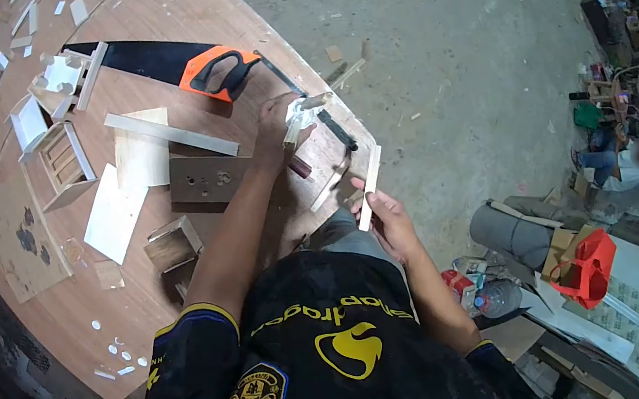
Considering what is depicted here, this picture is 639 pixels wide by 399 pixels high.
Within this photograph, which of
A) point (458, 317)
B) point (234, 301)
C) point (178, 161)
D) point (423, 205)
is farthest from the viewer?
point (423, 205)

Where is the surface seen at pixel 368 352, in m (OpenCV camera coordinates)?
(0.051, 0.159, 0.270)

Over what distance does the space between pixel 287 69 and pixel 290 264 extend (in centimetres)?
41.0

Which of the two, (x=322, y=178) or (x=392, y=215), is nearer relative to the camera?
(x=392, y=215)

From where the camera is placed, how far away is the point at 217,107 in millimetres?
579

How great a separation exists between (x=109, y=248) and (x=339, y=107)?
2.117ft

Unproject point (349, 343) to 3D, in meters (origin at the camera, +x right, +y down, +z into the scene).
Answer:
(0.034, 0.160, 0.295)

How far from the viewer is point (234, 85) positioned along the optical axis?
0.555 m

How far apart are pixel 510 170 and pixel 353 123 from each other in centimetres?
167.6

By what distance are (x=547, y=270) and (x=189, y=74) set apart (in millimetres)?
1602

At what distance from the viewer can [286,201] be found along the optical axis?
642 millimetres

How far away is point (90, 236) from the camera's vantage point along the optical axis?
0.551 meters

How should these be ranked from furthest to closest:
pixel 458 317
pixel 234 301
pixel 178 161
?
pixel 178 161, pixel 458 317, pixel 234 301

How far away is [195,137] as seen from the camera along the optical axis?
56.8 centimetres

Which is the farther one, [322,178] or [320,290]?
[322,178]

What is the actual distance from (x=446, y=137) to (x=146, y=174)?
156.1 centimetres

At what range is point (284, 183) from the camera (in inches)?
25.04

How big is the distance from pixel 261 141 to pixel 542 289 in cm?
224.8

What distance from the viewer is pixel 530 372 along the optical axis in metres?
1.697

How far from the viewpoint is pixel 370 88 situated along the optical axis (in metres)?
1.434

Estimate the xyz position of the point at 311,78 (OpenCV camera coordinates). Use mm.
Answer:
(-16, -263, 599)

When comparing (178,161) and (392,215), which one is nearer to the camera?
(392,215)

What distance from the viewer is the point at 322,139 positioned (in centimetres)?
63.1
